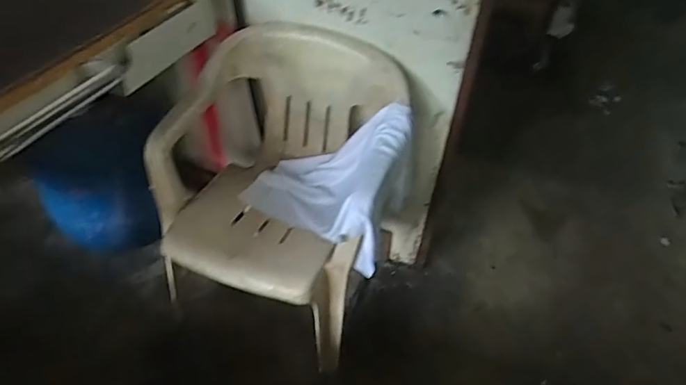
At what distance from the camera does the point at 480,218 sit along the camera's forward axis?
1.75 metres

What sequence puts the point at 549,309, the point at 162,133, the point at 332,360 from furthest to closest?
1. the point at 549,309
2. the point at 332,360
3. the point at 162,133

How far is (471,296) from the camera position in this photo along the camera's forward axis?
161.1cm

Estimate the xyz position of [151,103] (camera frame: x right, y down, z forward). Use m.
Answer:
(-0.531, -0.246, 1.362)

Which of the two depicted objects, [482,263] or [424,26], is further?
[482,263]

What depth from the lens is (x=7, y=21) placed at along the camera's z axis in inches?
40.38

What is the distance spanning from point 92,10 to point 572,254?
5.176 ft

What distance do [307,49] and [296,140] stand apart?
0.846ft

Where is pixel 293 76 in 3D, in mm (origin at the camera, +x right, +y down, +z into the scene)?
(-128, -303, 1287)

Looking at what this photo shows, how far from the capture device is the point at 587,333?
155.4 cm

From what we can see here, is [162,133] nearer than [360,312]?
Yes

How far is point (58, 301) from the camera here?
1414 millimetres

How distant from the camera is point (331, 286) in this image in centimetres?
117.3

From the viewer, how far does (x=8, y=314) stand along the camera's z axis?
1.73 meters

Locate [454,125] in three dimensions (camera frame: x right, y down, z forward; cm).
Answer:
(29.0, -17.5, 127.9)

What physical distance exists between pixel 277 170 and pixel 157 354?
63.7 cm

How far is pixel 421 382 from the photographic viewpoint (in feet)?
4.93

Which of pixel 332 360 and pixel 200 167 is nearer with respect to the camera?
pixel 332 360

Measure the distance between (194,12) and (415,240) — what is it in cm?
92.4

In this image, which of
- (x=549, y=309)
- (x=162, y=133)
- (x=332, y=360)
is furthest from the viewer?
(x=549, y=309)

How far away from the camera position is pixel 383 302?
5.279ft

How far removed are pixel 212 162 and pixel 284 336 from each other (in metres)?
0.63

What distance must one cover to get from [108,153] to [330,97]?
2.107ft
